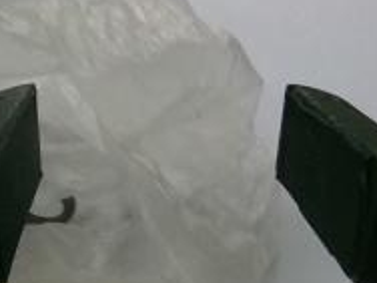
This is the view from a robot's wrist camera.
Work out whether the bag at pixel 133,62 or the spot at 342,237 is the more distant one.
bag at pixel 133,62
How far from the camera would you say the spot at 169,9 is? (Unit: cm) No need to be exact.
25
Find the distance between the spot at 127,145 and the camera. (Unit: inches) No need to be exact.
8
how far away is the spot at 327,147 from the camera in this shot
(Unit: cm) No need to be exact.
9
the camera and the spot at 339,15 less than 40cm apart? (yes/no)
yes
